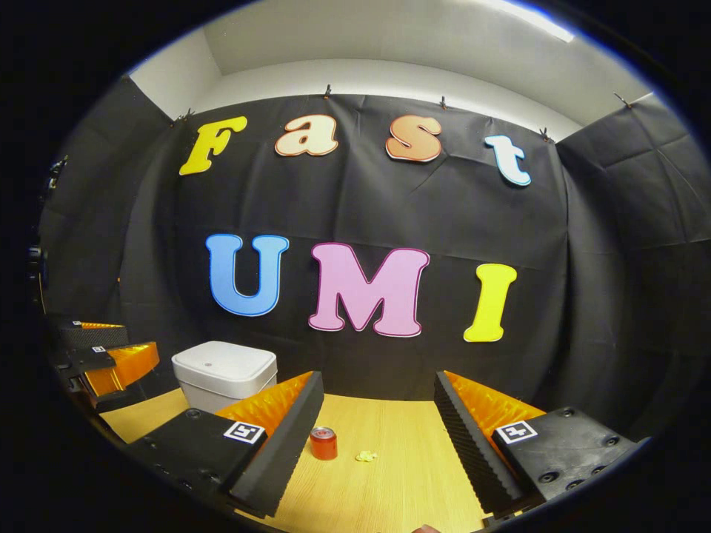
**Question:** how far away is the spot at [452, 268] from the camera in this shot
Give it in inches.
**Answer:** around 26.9 inches

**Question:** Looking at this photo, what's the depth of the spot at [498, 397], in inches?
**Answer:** around 3.4 inches

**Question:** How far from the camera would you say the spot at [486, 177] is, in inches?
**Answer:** around 27.9 inches

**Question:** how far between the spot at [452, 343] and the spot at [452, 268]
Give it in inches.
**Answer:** around 10.8 inches

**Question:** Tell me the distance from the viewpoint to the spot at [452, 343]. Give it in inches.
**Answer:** around 26.8 inches

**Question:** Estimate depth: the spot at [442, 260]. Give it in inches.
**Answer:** around 27.0 inches

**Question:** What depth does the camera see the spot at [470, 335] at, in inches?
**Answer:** around 26.3 inches

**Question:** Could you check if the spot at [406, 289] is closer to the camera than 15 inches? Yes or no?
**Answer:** no

